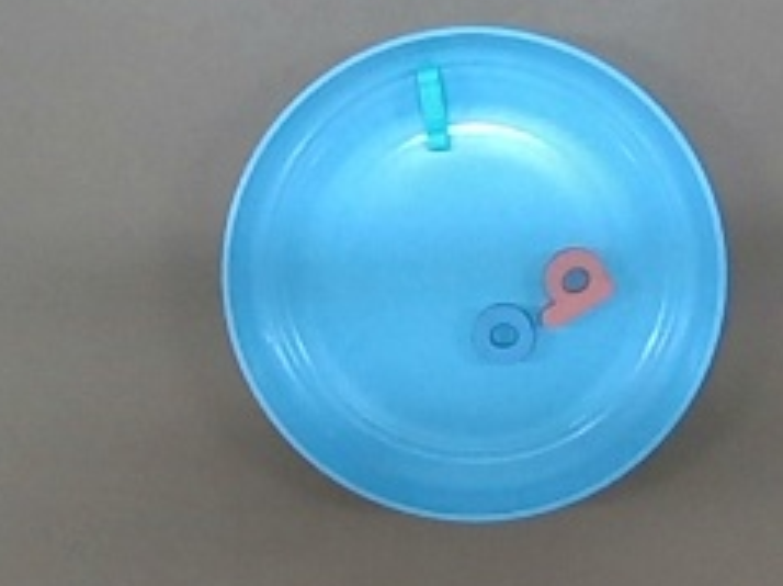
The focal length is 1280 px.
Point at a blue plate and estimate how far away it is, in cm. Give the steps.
Pixel: (475, 258)
Edges: (225, 273), (725, 273)
Size in the image = 725 − 225 = 500 px
Real size ≈ 19.7 cm
Distance from the camera = focal length × real size / size in the image = 1280 × 19.7 / 500 = 50.4 cm
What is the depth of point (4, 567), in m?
0.549
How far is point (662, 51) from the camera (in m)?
0.510
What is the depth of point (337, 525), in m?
0.542
